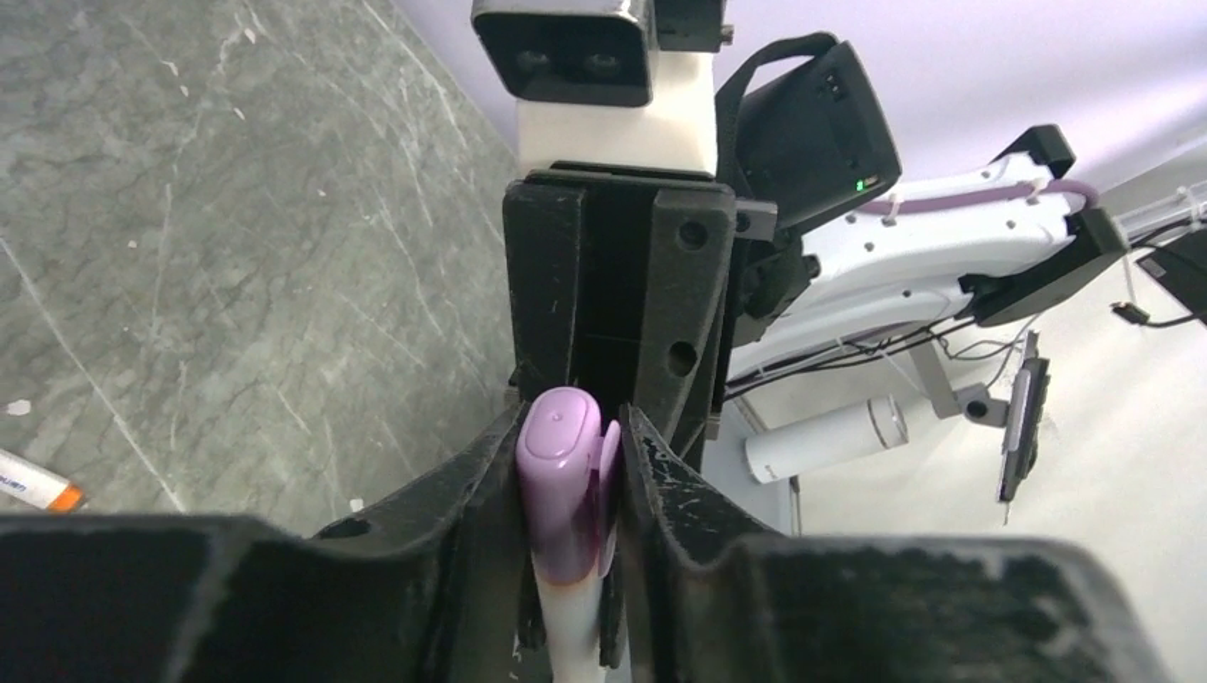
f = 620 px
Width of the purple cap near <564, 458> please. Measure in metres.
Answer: 0.017 metres wide.
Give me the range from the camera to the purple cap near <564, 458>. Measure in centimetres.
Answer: Maybe 11.0 centimetres.
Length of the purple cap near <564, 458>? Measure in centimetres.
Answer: 3.9 centimetres end to end.
